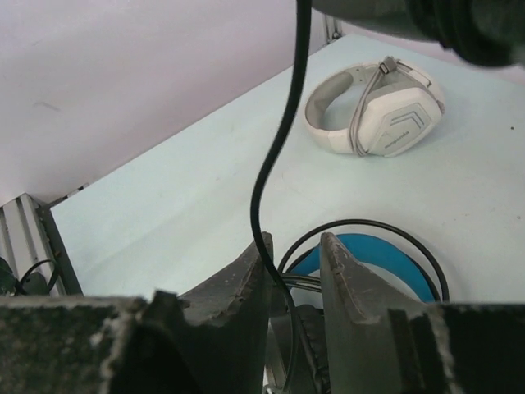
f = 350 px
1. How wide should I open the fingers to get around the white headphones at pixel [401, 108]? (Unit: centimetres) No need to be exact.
about 18 centimetres
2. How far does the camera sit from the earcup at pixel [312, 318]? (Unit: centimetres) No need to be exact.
about 28 centimetres
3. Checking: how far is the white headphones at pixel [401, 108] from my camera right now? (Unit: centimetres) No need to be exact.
about 45 centimetres
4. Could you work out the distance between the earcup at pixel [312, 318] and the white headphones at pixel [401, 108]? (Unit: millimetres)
about 291 millimetres
